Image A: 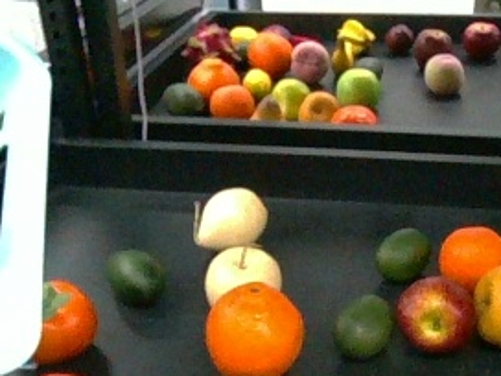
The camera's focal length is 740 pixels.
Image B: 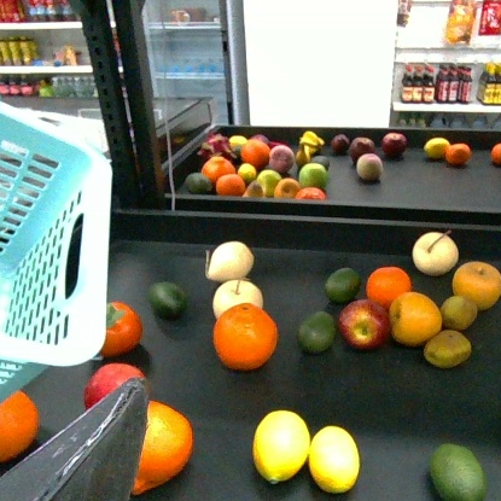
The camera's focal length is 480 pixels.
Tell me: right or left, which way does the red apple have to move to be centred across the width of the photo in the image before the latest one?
left
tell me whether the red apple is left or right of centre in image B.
right
